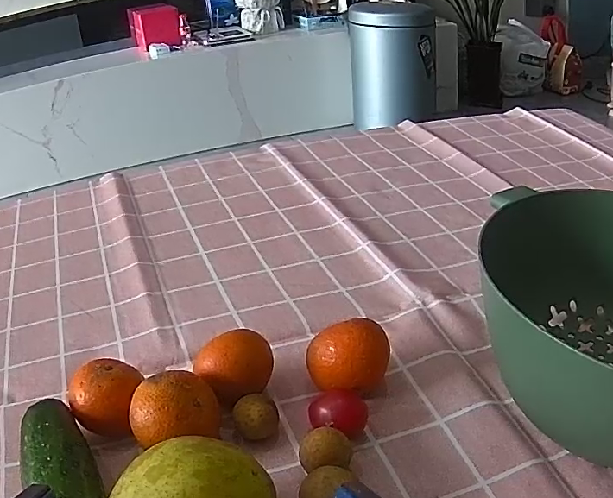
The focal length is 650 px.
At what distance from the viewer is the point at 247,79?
1.817 meters

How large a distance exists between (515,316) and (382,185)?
33.4 cm

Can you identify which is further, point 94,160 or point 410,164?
point 94,160

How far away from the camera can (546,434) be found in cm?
29.6

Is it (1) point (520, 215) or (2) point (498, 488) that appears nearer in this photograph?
(2) point (498, 488)

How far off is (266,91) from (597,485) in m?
1.690

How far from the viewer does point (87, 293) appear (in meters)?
0.453

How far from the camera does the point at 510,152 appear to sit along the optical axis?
672 millimetres

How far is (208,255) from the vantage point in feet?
1.623

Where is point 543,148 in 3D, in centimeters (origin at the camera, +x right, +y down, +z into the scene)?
(26.8, -11.8, 68.7)

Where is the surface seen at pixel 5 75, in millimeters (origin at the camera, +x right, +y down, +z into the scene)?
(-864, -543, 1721)

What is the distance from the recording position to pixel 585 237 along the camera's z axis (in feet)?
1.298

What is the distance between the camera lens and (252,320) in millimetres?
411

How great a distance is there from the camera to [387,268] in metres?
0.459

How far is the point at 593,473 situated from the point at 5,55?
1.963 m

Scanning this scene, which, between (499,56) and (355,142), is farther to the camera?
(499,56)

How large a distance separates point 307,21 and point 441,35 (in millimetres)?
426
